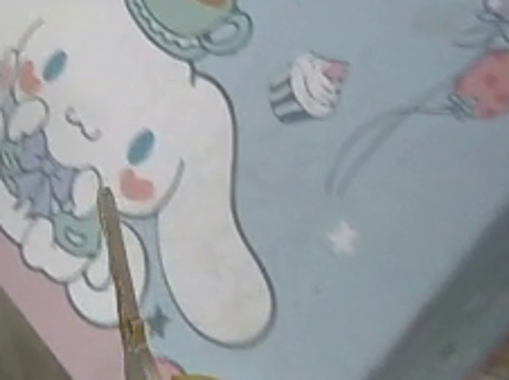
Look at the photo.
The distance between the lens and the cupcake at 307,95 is 17 cm.
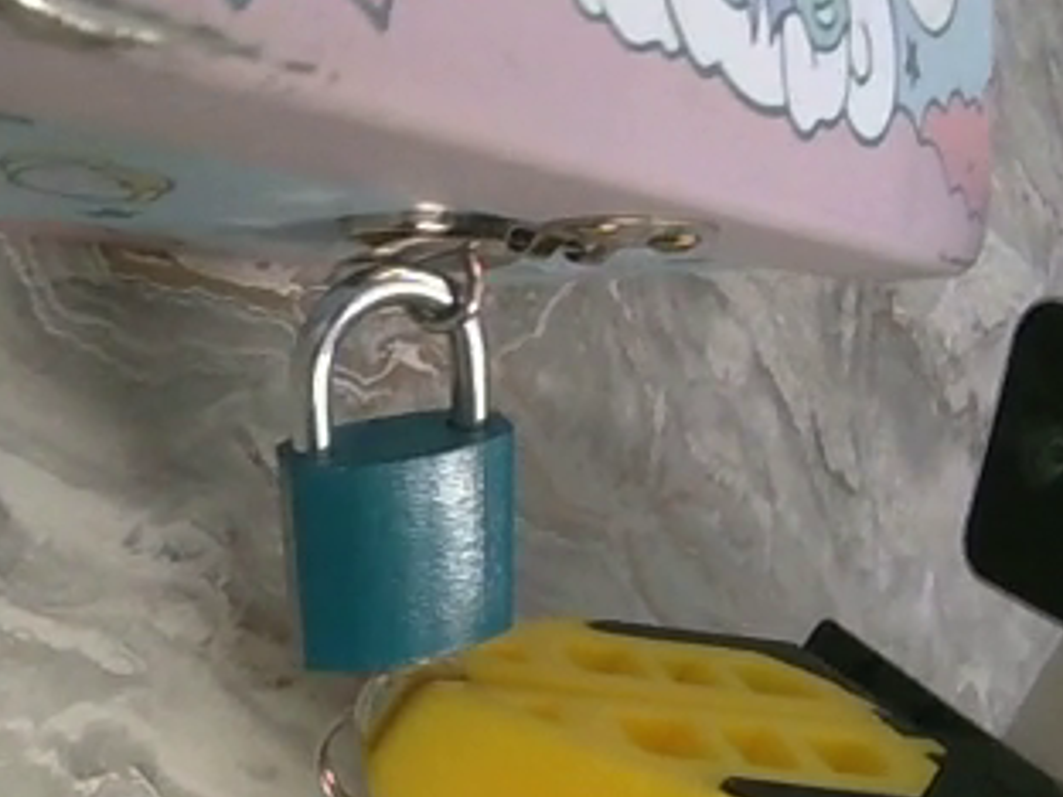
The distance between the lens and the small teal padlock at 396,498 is 13 cm.
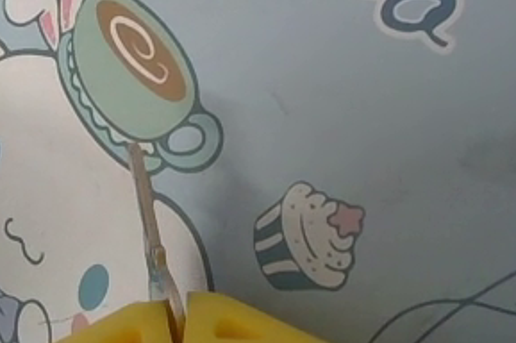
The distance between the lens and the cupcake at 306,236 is 9 cm.
